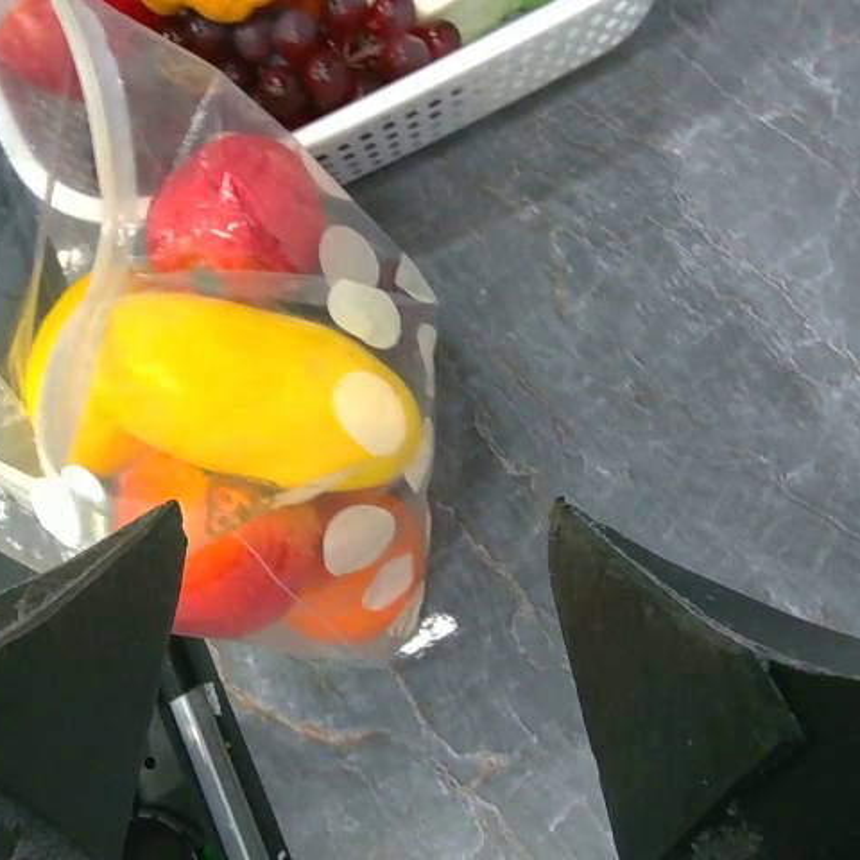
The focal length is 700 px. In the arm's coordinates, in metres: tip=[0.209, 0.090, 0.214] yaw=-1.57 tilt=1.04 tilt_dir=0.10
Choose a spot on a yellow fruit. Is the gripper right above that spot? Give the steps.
Yellow fruit: at (239, 389)
Where the gripper would land: (436, 542)
Gap right in the image ≈ -0.047 m
Gap up in the image ≈ 0.044 m
Image right, in the arm's axes = (cos(yaw), sin(yaw)) = (cos(-1.57), sin(-1.57)) = (0.001, -1.000)
Image up, in the arm's axes = (-sin(yaw), cos(yaw)) = (1.000, 0.001)
Move = gap right × image right + gap up × image up = -0.047 × (0.001, -1.000) + 0.044 × (1.000, 0.001) = (0.044, 0.047) m
Goal = tip + move = (0.209, 0.090) + (0.044, 0.047) = (0.253, 0.137) m
Length of the move = √(0.044² + 0.047²) = 0.064 m
Lined up (within 0.02 m)? 0.064 ≥ 0.02, so no
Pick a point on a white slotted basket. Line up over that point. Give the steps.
White slotted basket: at (552, 40)
Where the gripper would land: (436, 542)
Gap right in the image ≈ 0.060 m
Gap up in the image ≈ 0.216 m
Image right, in the arm's axes = (cos(yaw), sin(yaw)) = (cos(-1.57), sin(-1.57)) = (0.001, -1.000)
Image up, in the arm's axes = (-sin(yaw), cos(yaw)) = (1.000, 0.001)
Move = gap right × image right + gap up × image up = 0.060 × (0.001, -1.000) + 0.216 × (1.000, 0.001) = (0.216, -0.060) m
Goal = tip + move = (0.209, 0.090) + (0.216, -0.060) = (0.425, 0.030) m
Length of the move = √(0.216² + (-0.060)²) = 0.224 m
Lined up before the move (within 0.02 m)? 0.224 ≥ 0.02, so no
